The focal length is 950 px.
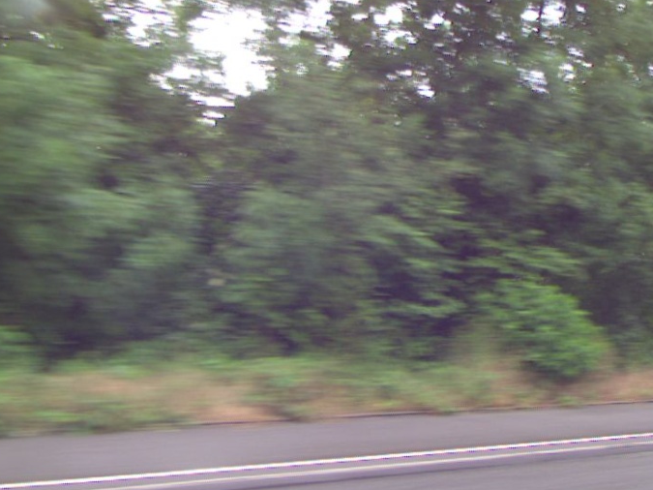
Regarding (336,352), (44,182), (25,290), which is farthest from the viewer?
(336,352)

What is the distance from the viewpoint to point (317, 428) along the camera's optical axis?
11395 millimetres

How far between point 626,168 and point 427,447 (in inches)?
500

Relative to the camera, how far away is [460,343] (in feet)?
54.6

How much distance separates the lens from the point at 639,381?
17535 millimetres

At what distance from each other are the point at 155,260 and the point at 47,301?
202cm

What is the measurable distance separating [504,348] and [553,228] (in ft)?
12.5

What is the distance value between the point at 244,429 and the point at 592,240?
32.1 ft

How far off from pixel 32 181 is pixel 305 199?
4585 mm

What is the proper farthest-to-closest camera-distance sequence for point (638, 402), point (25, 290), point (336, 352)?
point (638, 402), point (336, 352), point (25, 290)

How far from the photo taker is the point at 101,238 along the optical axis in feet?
49.1

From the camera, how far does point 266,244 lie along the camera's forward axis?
1414cm

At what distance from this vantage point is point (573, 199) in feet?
59.9

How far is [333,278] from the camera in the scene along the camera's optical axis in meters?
15.0

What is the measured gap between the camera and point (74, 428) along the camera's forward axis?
10.4 meters

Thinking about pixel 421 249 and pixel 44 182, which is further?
pixel 421 249

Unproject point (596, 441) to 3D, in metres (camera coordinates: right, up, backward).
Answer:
(3.37, -2.35, -11.81)

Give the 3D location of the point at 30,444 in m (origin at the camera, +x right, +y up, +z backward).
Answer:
(-2.98, -1.93, -9.40)

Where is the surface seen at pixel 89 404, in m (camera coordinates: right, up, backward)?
(-2.76, -1.78, -10.92)

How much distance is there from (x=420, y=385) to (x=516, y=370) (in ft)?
9.00

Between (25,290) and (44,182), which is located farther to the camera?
(25,290)

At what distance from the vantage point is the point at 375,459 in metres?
9.74

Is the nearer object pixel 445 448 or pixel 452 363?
pixel 445 448
